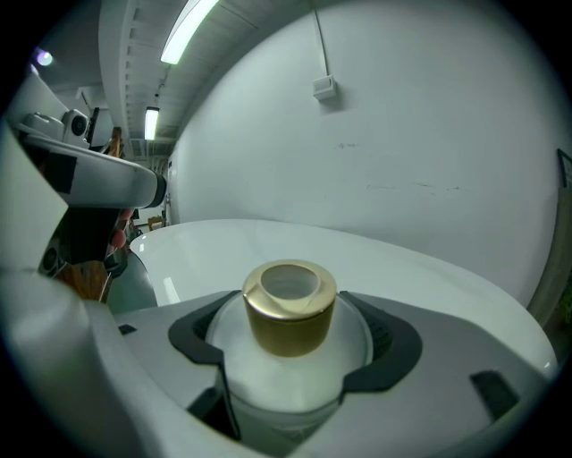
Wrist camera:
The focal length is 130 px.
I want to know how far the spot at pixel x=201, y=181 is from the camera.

approx. 128.0 cm

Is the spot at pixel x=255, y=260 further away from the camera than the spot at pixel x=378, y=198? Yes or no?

no

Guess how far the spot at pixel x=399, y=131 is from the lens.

approx. 30.8 cm

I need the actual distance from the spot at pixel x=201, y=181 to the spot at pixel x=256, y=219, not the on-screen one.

approx. 100.6 cm

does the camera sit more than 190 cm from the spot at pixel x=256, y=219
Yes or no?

no

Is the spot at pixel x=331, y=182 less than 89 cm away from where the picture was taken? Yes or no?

yes

